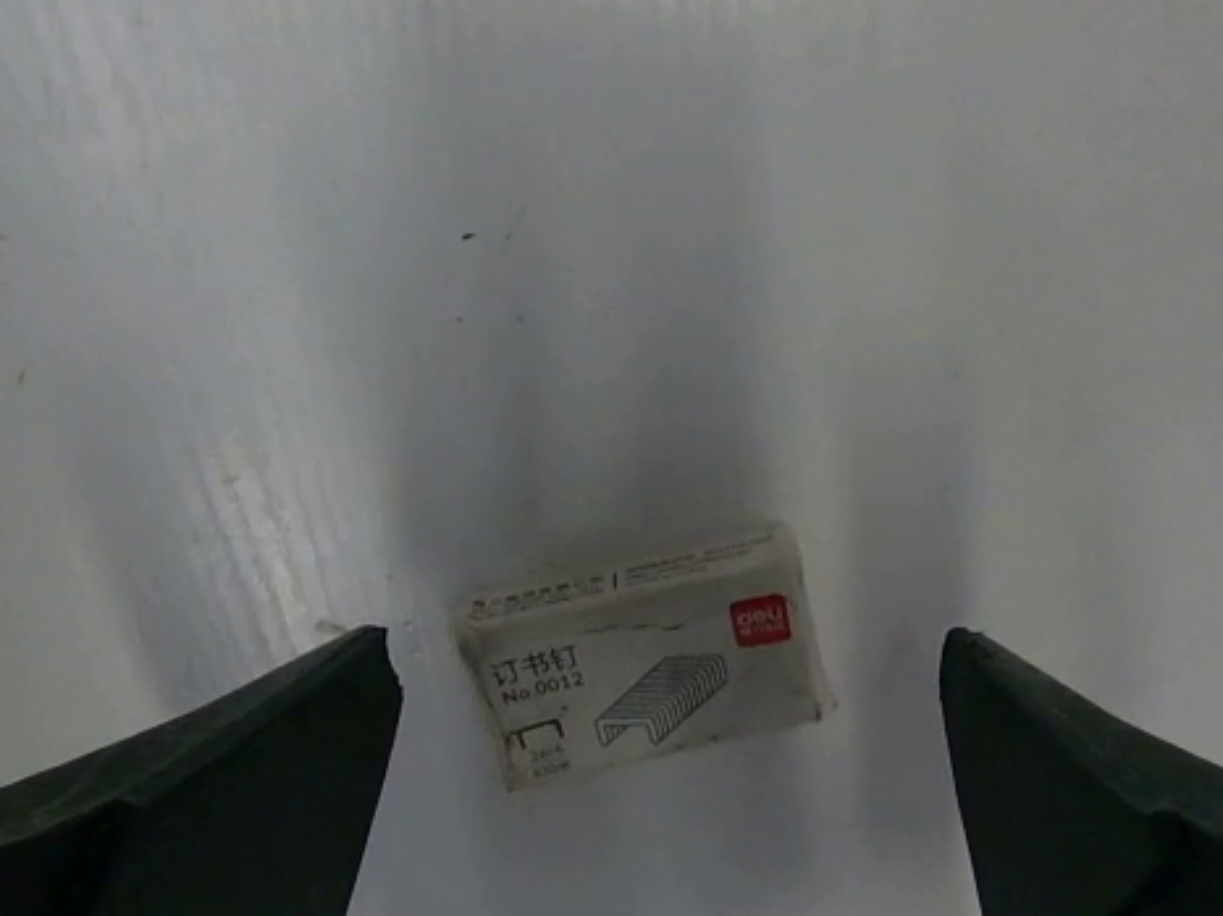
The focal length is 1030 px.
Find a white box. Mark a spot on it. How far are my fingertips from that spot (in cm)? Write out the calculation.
Where the fingertips would meet: pixel (665, 652), depth ≈ 14.9 cm
White box: pixel (646, 652), depth ≈ 15.7 cm
Ahead = object depth − fingertip depth = 15.7 − 14.9 = 0.8 cm
Right of the fingertips ≈ -0.3 cm
Down from the fingertips ≈ 0.1 cm
Total distance = √(ahead² + right² + down²) = √(0.8² + (-0.3)² + 0.1²) = 0.9 cm
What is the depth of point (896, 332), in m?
0.156
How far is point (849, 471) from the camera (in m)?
0.164
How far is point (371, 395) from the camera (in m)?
0.152
